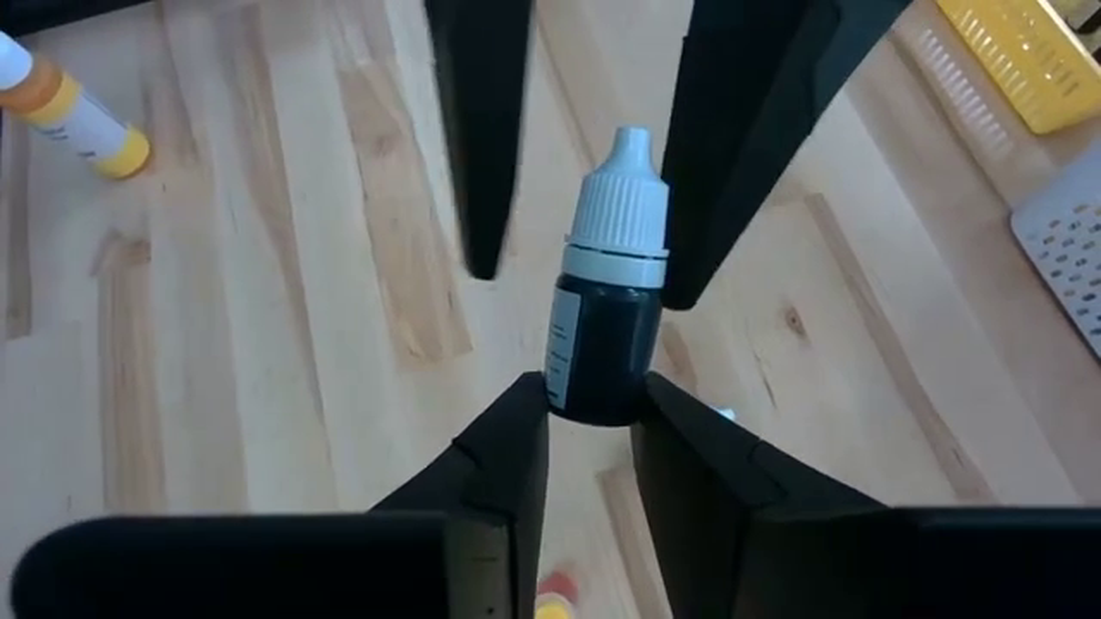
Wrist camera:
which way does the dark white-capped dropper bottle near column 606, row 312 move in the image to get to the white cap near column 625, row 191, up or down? up
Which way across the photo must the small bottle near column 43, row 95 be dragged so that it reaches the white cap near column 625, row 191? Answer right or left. right
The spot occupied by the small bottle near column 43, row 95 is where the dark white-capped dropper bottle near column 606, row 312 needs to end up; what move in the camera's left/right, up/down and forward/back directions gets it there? 10.9 inches left, then 4.4 inches up, then 8.2 inches forward
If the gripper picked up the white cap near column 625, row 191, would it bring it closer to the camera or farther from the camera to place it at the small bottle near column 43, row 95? farther
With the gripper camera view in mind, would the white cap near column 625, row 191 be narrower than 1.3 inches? yes
